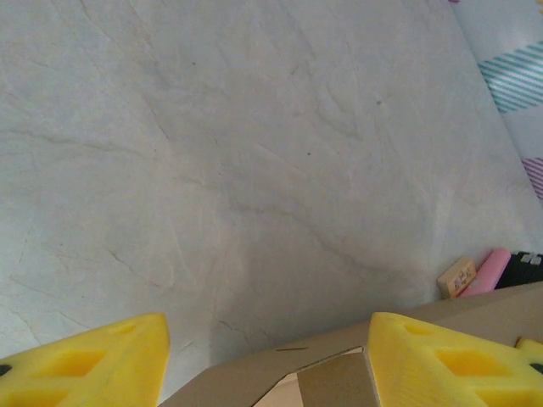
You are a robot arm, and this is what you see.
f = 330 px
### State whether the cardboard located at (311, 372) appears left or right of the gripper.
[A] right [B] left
A

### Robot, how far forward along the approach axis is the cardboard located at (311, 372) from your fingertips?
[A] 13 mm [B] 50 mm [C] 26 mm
B

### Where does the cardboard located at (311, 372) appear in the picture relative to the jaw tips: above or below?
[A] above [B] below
B

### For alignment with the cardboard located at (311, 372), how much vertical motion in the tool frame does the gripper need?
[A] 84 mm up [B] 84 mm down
B

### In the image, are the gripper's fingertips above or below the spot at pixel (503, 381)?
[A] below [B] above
B

